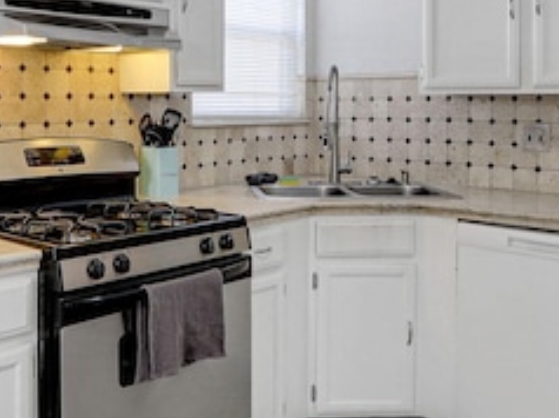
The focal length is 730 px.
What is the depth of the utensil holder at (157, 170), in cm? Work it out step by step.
Edge pixels: (159, 147), (159, 202)
Real size ≈ 23.3 cm
Apparent size = 202 - 147 = 55 px
Depth = focal length * real size / apparent size = 730 * 23.3 / 55 = 309.3 cm
